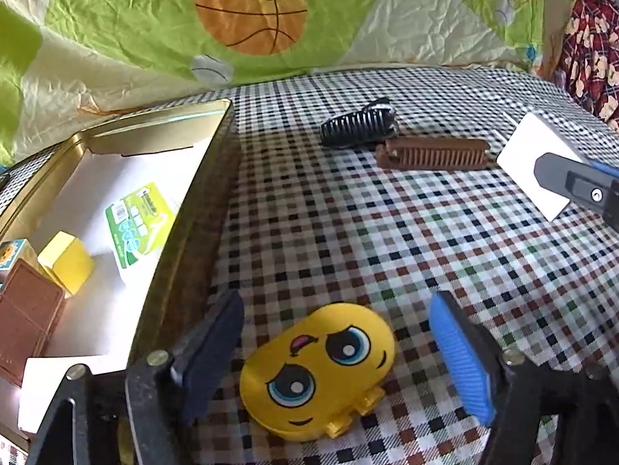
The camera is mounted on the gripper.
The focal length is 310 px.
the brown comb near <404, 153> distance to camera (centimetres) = 24.3
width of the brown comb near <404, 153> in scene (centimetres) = 2.7
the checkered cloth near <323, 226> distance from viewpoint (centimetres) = 20.1
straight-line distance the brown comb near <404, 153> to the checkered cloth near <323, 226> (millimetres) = 96
